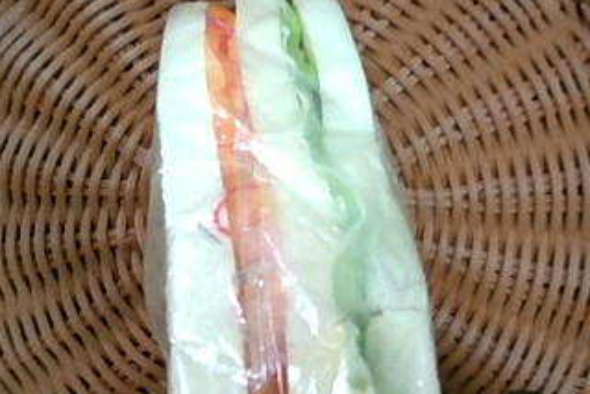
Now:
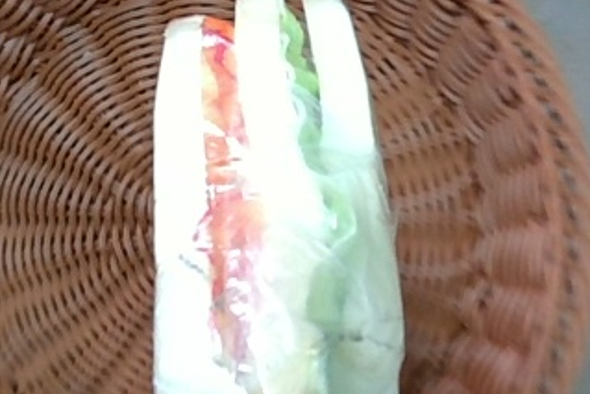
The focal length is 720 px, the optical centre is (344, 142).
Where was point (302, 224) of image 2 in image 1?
moved
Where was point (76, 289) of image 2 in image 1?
[81, 297]
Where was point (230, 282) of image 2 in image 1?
moved
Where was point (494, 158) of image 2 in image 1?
out of view
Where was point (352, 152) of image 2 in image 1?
moved
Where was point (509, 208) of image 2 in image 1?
out of view
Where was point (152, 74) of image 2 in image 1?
out of view
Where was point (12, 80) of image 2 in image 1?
out of view
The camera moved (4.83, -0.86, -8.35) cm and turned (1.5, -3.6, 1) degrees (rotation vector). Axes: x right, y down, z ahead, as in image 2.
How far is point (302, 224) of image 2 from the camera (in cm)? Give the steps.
Match in image 1: it moved, so can't triangulate
Depth ~ 11.7 cm
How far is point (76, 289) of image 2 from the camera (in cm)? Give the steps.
Match in image 1: (81, 297)
Lens distortion: small
With the camera's turn undone = (81, 297) rotated by (-1.5, 3.6, -1) degrees = (133, 318)
Disparity in x = 133 - 76 = 57 px
Pixels from centre = 133 - 344 = -211 px
Depth = (focal length * move right - pixels from centre * move ahead) / disparity = (720 * 4.83 - (-211) * (-8.35)) / 57 = (3477.6 - 1761.85) / 57 = 1715.75 / 57 = 30.1 cm
